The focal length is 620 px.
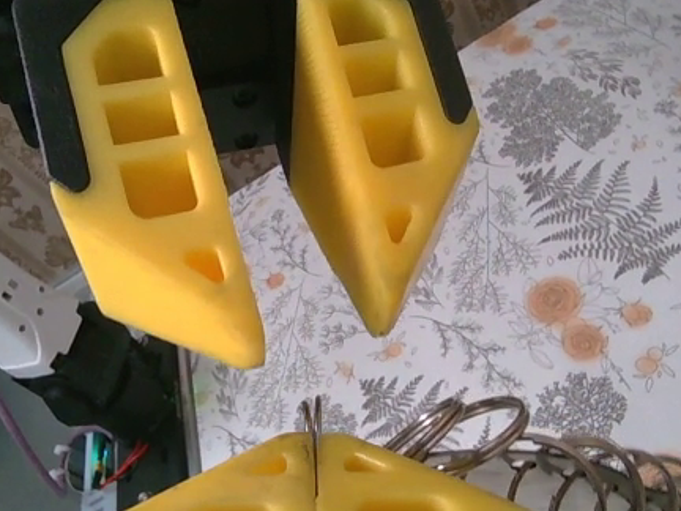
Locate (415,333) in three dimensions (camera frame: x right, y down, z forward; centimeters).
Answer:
(6.1, 6.3, 51.1)

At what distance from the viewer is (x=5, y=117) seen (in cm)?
68.4

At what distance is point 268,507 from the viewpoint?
71 mm

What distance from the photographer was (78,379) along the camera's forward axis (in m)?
0.478

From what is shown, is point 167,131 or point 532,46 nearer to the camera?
point 167,131

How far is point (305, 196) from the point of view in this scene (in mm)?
141

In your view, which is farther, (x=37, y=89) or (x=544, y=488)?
(x=544, y=488)

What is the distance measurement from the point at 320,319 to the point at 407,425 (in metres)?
0.141

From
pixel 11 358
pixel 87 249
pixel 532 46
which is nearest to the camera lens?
pixel 87 249

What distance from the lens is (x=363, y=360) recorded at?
0.520m

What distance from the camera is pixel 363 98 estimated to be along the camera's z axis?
10.6 cm

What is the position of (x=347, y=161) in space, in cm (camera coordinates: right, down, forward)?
(0.1, -1.6, 10.3)

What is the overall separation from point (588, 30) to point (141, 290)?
651 millimetres

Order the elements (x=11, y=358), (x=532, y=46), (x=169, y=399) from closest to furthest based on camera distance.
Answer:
(x=11, y=358) < (x=169, y=399) < (x=532, y=46)

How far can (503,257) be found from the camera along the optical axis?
515 mm

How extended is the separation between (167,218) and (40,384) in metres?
0.447

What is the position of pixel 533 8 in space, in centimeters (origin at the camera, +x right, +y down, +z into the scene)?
(21.9, -28.1, 69.8)

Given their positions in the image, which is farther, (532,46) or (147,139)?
(532,46)

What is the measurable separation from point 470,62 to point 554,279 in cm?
31.9

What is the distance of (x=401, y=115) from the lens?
107 millimetres

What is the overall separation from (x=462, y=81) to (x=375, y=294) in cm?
4.2

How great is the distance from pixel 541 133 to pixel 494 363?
0.236 metres

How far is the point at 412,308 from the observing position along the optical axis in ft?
1.735
